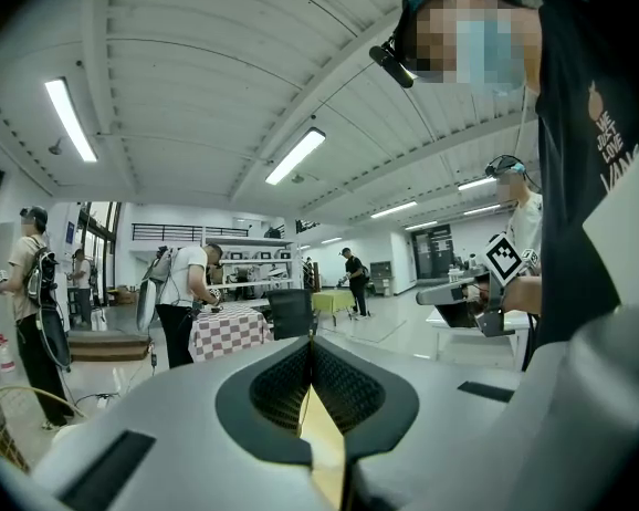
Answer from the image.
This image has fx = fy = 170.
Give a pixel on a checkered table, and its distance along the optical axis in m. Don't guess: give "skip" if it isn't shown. x=226, y=325, 1.30 metres
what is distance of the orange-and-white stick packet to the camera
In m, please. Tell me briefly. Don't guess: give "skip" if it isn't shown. skip
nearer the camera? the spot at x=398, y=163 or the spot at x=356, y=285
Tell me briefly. The nearer one is the spot at x=398, y=163.
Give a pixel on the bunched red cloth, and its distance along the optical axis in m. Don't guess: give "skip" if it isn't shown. skip
